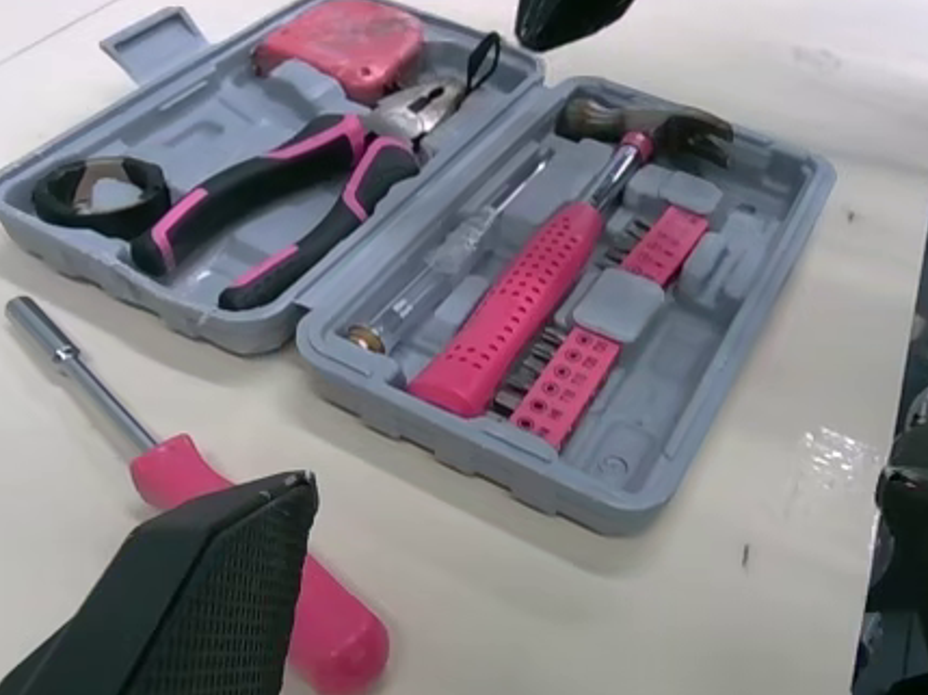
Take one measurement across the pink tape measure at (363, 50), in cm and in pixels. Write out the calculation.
Physical size ≈ 6.1 cm
Edge pixels: (279, 26), (414, 65)
Apparent size = √((414 - 279)² + (65 - 26)²) = 141 px
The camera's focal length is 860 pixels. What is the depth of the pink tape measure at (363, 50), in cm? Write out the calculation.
Depth = focal length · physical size / apparent size = 860 · 6.1 / 141 = 37.2 cm
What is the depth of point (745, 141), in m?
0.34
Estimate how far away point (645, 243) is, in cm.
28.9
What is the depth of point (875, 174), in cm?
35.9
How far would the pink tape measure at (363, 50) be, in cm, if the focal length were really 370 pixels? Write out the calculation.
Depth = focal length · physical size / apparent size = 370 · 6.1 / 141 = 16.0 cm
